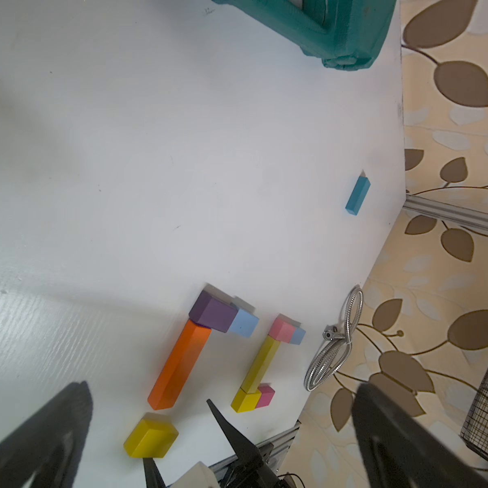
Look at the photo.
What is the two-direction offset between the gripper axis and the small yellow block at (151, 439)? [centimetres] Move the gripper 7.4 centimetres to the left and 21.1 centimetres down.
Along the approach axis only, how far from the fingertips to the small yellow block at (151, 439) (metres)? 0.104 metres more.
